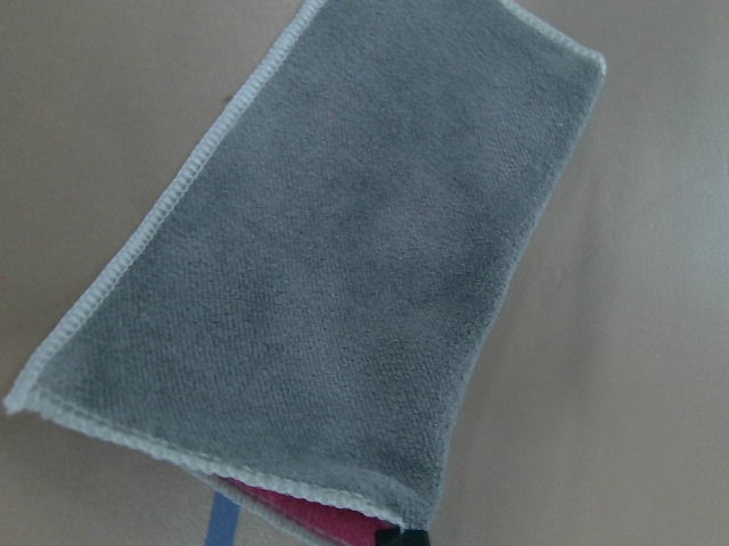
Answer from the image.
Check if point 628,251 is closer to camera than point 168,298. No
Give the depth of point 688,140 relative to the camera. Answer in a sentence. The depth is 326 mm.
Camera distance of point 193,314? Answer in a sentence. I'd say 183 mm.
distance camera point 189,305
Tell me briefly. Maybe 183 mm.
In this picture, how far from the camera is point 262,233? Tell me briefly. Estimated at 196 mm.
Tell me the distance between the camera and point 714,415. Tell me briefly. Approximately 338 mm.
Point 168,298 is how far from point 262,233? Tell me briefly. Estimated: 40 mm.
